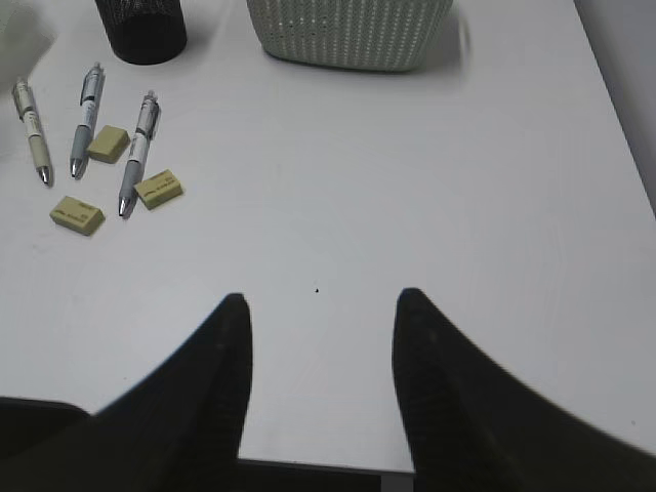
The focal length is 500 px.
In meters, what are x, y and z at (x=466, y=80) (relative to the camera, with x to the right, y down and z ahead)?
(0.139, -0.149, 0.513)

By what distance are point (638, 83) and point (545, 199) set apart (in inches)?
7.26

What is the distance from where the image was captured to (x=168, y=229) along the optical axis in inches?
15.50

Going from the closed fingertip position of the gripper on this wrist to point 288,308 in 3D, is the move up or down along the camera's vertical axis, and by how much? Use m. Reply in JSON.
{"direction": "down", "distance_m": 0.032}

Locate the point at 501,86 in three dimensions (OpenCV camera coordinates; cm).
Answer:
(17.3, -14.1, 50.8)

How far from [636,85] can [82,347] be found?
543mm

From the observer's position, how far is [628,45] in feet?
1.71

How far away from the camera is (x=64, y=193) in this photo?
0.41 m

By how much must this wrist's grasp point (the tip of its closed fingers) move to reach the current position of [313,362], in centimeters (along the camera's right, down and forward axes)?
(-1.0, 6.5, 21.7)

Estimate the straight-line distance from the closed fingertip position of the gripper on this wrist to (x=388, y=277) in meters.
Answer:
0.26

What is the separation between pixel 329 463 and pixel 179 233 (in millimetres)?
200

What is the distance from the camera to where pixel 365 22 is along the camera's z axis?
458 millimetres

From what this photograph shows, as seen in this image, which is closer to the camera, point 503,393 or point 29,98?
point 503,393

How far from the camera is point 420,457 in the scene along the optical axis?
3.94 inches

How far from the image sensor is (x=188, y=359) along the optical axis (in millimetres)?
87

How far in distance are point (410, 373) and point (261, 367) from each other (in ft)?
0.81

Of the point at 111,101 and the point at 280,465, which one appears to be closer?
the point at 280,465

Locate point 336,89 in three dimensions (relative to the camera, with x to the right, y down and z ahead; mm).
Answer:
(7, -136, 497)

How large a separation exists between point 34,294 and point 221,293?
0.428ft

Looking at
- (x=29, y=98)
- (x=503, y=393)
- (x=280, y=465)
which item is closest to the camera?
(x=503, y=393)

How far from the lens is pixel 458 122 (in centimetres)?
47.7

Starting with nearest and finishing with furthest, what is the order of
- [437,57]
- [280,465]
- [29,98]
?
1. [280,465]
2. [29,98]
3. [437,57]

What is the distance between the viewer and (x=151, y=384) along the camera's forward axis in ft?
0.26

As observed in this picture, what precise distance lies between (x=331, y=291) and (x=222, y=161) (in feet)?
0.51

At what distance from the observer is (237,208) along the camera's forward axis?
0.41 metres

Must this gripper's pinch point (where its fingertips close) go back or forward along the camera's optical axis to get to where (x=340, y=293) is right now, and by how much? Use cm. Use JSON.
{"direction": "forward", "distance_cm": 24.7}

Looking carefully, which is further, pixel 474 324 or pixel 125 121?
pixel 125 121
